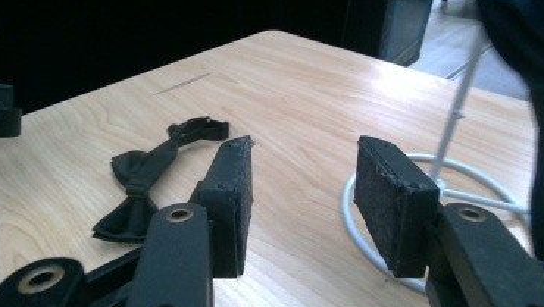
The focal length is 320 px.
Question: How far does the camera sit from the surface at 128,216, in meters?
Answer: approx. 0.232 m

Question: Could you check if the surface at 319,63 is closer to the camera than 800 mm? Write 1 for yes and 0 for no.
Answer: 1

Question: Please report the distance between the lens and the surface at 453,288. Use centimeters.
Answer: approx. 6.5 cm

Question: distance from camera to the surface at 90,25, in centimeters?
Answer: approx. 96.8 cm

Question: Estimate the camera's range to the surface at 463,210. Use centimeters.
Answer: approx. 6.9 cm

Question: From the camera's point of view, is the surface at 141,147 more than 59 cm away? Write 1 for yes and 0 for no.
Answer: 0

